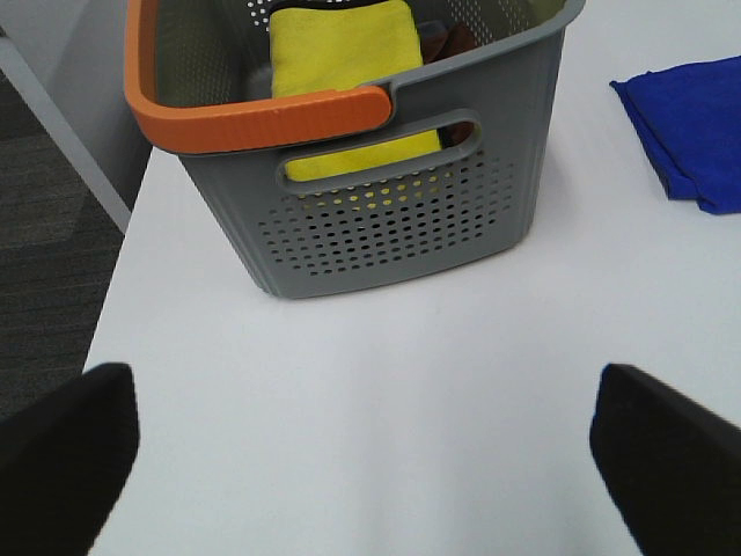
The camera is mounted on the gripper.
Relative to the gripper, the orange handle at (256, 116) is on the left.
Horizontally, the yellow cloth at (342, 59) is offset from the gripper to the left.
The vertical component of the yellow cloth at (342, 59)'s offset from the gripper axis, in the wrist image, is 5.2 cm up.
To point straight at the orange handle at (256, 116), the robot's hand shifts in its camera picture up.
